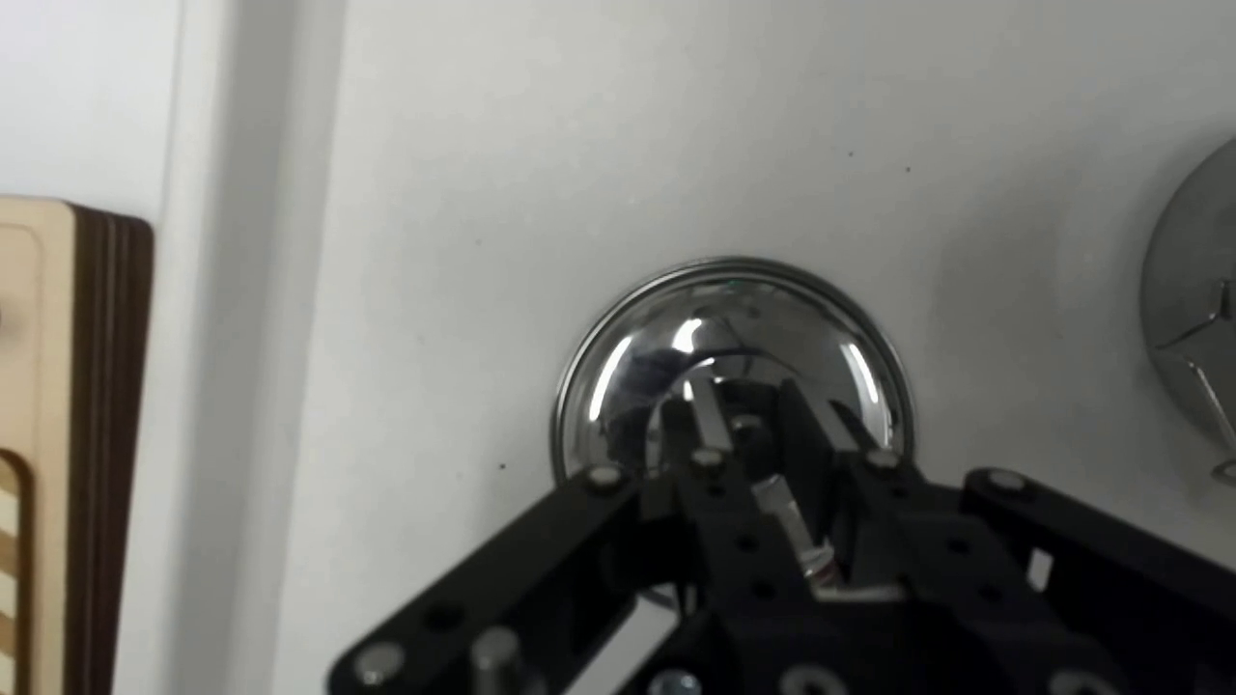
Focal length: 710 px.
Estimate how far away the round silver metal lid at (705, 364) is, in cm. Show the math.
Real size ≈ 8.4 cm
Edge pixels: (564, 374), (892, 351)
Size in pixels = sqrt((892 - 564)^2 + (374 - 351)^2) = 329 px
Depth = focal length * real size / size in pixels = 710 * 8.4 / 329 = 18.1 cm
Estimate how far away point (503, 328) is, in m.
0.184
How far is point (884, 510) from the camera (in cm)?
11.4
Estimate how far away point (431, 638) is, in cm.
8.6
